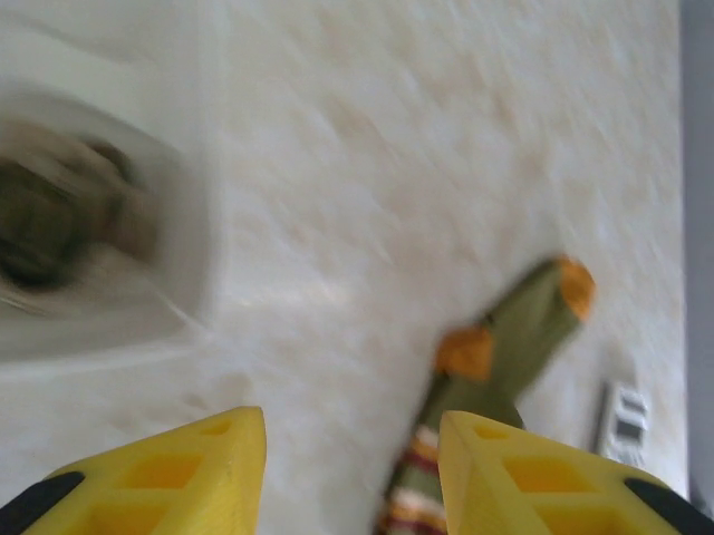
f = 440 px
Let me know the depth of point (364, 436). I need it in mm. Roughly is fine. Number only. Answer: 307
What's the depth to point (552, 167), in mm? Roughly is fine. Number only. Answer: 415
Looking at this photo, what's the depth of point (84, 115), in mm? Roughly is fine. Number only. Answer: 220
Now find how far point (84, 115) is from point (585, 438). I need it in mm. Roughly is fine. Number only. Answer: 502
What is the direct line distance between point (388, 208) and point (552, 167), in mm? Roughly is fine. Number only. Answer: 199
